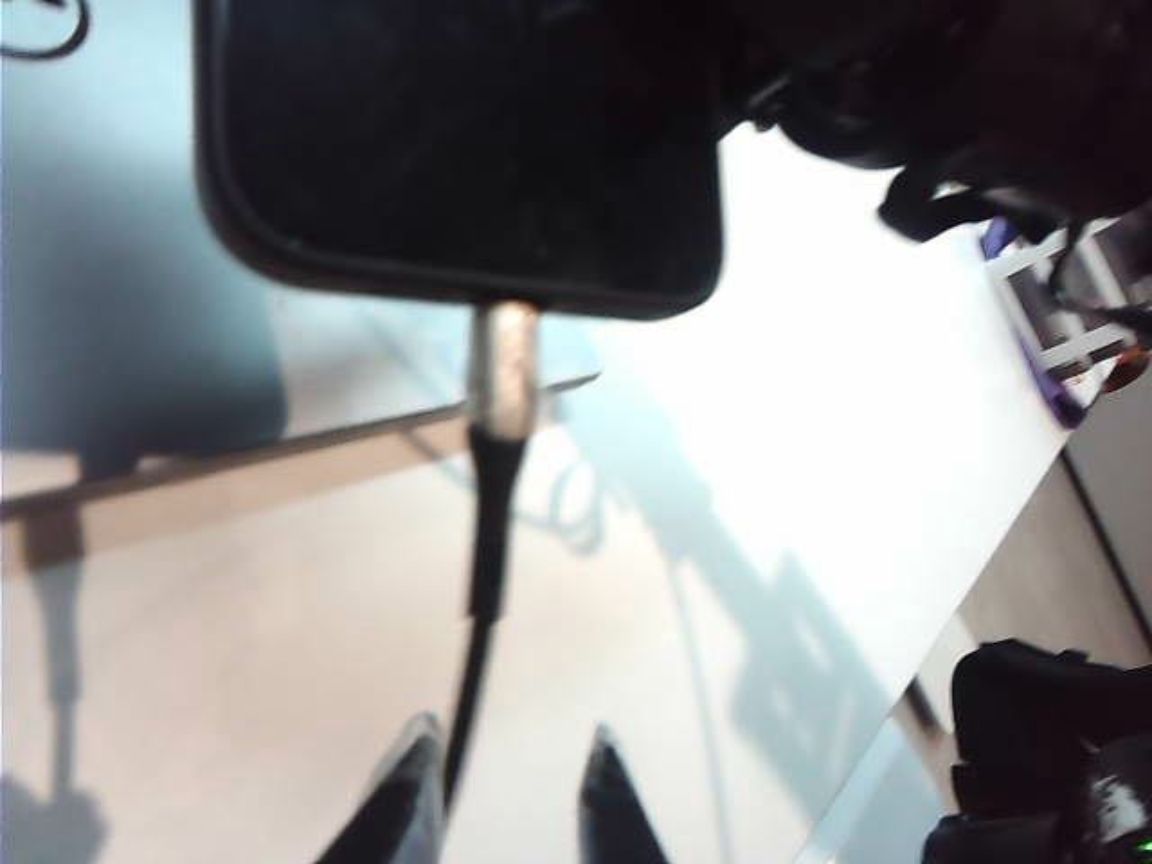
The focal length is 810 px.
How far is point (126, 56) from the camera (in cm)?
19.6
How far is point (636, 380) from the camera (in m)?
0.347
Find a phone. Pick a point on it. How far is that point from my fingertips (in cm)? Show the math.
Where the fingertips would meet: at (511, 761), depth ≈ 9.5 cm
Phone: at (409, 148), depth ≈ 10.6 cm
Forward = object depth - fingertip depth = 10.6 - 9.5 = 1.1 cm
Right of the fingertips ≈ -1.4 cm
Down from the fingertips ≈ -7.5 cm
Distance = √(forward² + right² + down²) = √(1.1² + (-1.4)² + (-7.5)²) = 7.7 cm
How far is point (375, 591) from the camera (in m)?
0.216
